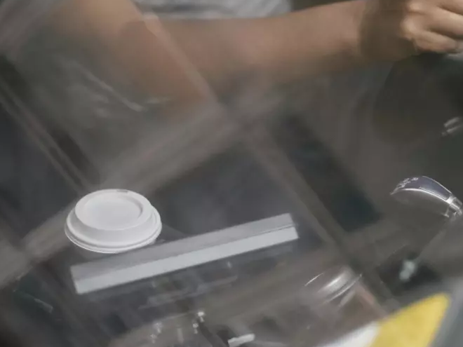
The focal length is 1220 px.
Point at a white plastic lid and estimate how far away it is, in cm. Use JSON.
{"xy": [112, 221], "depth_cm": 120.7}
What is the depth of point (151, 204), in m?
1.239
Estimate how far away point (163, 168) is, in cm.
127.4
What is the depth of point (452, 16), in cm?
119.3
